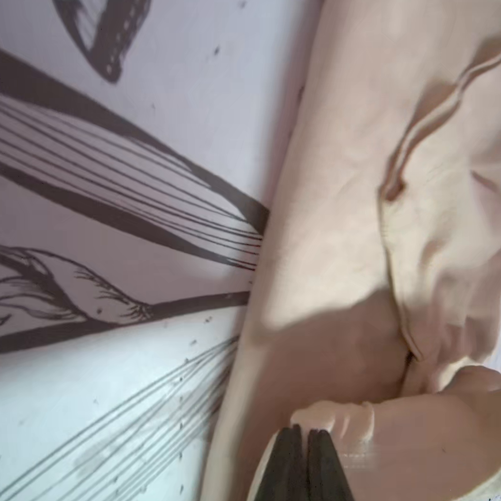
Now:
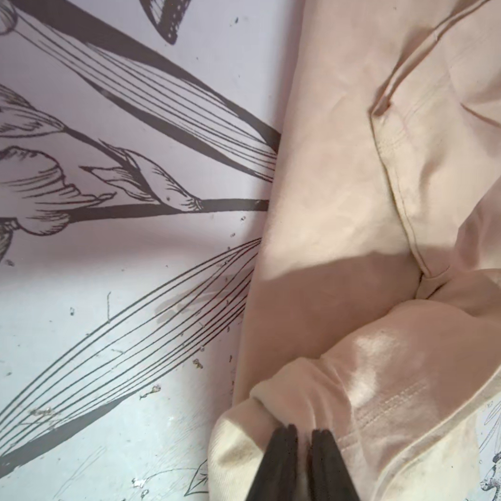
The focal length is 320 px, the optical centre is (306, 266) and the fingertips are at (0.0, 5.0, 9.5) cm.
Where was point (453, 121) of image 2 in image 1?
[463, 195]
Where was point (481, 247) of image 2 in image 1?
[464, 319]
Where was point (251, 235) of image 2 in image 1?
[219, 338]
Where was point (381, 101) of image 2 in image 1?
[392, 178]
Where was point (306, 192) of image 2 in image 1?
[300, 294]
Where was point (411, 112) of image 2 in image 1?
[421, 183]
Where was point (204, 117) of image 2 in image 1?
[160, 192]
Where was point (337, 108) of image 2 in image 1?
[343, 192]
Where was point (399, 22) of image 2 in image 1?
[417, 71]
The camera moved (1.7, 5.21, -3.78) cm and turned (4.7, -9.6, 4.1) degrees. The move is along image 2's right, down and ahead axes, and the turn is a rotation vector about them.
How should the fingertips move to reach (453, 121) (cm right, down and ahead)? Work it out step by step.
In image 1: (463, 195)
Lens distortion: small
Without the rotation = (463, 195) rotated by (-4.7, 9.6, -4.1) degrees = (527, 202)
Disparity in y = 202 - 121 = 81 px
Pixels from centre = 202 - 266 = -64 px
Depth = (focal length * move down - pixels from centre * move ahead) / disparity = (320 * 5.21 - (-64) * (-3.78)) / 81 = (1667.2 - 241.92) / 81 = 1425.28 / 81 = 17.6 cm
Right of the camera ≈ 8.2 cm
Down from the camera ≈ -7.5 cm
Offset = (right, down, depth) - fingertips = (8.2, -7.5, 17.6) - (0.0, 5.0, 9.5) = (8.2, -12.5, 8.1) cm
Would the fingertips close on that exact spot? no
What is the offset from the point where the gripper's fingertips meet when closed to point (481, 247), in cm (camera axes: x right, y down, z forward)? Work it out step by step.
In image 1: (464, 319)
Lens distortion: small
Without the rotation = (464, 319) rotated by (-4.7, 9.6, -4.1) degrees = (546, 339)
Disparity in y = 339 - 247 = 92 px
Pixels from centre = 339 - 266 = 73 px
Depth = (focal length * move down - pixels from centre * move ahead) / disparity = (320 * 5.21 - 73 * (-3.78)) / 92 = (1667.2 - (-275.94)) / 92 = 1943.14 / 92 = 21.1 cm
Right of the camera = (x - centre x) * depth / focal length = (481 - 306) * 21.1 / 320 = 11.5 cm
Down from the camera = (y - centre y) * depth / focal length = (247 - 266) * 21.1 / 320 = -1.3 cm
Offset = (right, down, depth) - fingertips = (11.5, -1.3, 21.1) - (0.0, 5.0, 9.5) = (11.5, -6.3, 11.6) cm
Would the fingertips close on that exact spot? no
